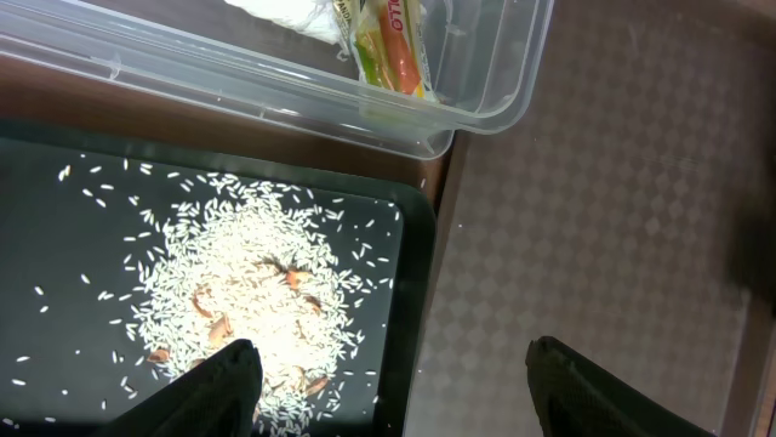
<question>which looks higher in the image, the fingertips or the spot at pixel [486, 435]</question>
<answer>the fingertips</answer>
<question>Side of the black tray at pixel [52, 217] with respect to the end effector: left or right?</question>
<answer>left</answer>
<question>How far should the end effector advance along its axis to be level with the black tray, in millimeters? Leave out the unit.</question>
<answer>127</answer>
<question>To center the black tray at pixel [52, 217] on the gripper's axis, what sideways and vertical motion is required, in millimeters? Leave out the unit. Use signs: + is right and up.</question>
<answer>[-191, -24]</answer>
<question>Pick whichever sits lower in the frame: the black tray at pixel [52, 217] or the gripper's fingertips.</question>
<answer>the gripper's fingertips</answer>
